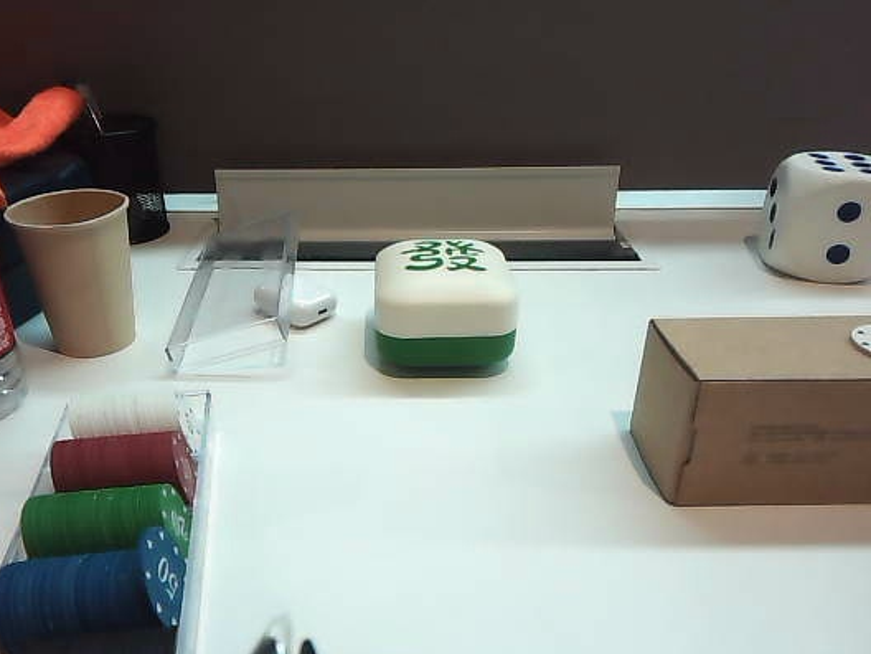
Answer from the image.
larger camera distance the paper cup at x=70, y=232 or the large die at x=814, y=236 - the large die
